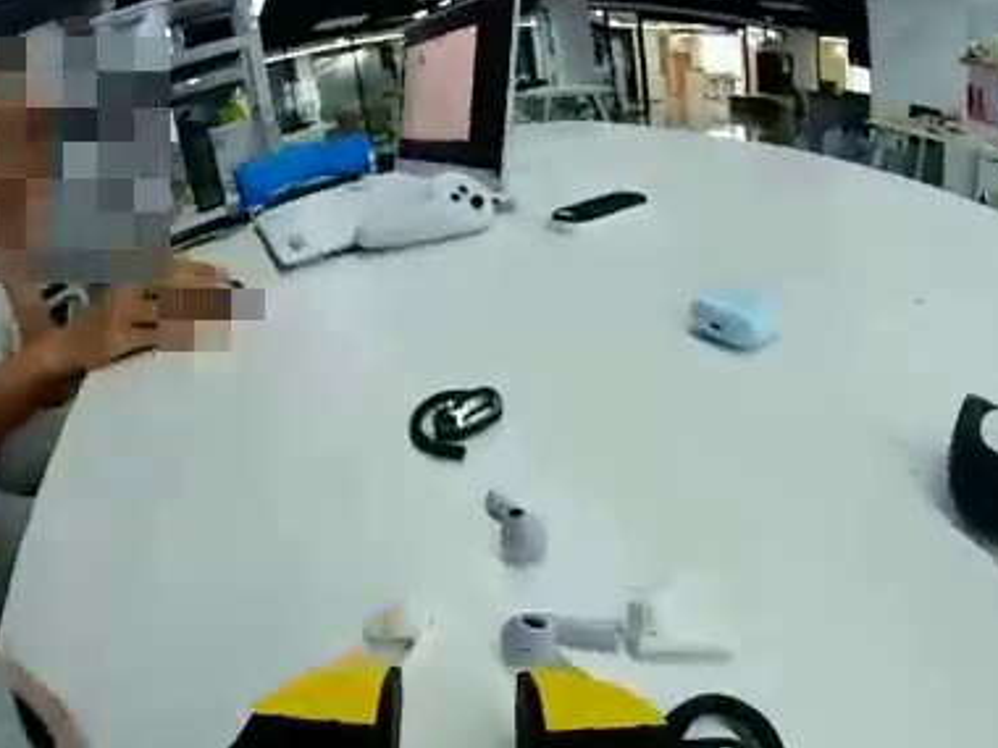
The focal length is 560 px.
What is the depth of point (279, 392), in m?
0.30
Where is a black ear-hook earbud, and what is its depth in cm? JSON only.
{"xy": [455, 418], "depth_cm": 24.3}
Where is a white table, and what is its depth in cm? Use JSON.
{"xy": [883, 402], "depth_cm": 21.7}
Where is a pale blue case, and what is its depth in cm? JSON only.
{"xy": [731, 321], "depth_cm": 27.1}
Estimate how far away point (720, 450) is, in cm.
21.0
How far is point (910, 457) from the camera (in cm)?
18.3
